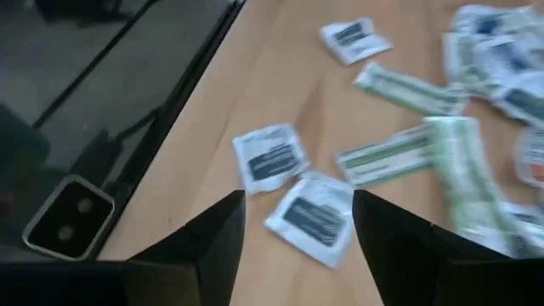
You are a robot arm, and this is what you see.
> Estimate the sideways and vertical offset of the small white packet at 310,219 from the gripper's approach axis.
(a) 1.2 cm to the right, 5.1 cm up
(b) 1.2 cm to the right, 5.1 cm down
(b)
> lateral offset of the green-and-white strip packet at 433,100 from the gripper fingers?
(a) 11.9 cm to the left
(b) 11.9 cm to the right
(b)
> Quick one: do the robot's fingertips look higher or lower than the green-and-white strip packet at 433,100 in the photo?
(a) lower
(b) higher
(a)
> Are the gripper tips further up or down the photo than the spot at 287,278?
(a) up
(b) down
(a)
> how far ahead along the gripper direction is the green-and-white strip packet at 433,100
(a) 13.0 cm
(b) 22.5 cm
(a)
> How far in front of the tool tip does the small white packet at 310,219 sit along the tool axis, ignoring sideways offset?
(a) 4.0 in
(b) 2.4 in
(b)
